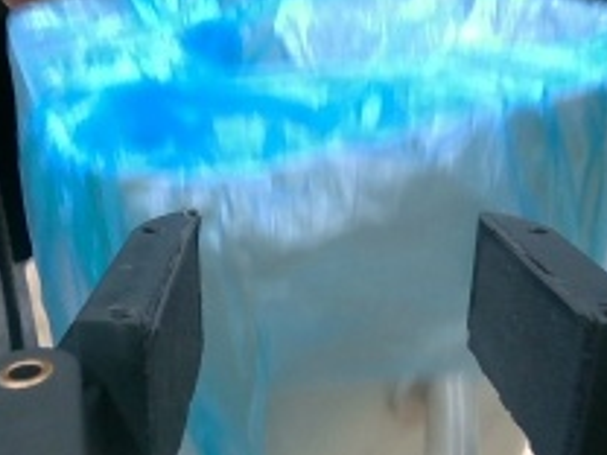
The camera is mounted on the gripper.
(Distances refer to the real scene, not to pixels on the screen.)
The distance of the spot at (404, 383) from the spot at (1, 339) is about 1.416 m.
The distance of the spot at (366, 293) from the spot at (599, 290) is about 0.071 m.
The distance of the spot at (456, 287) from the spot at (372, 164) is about 0.047 m.
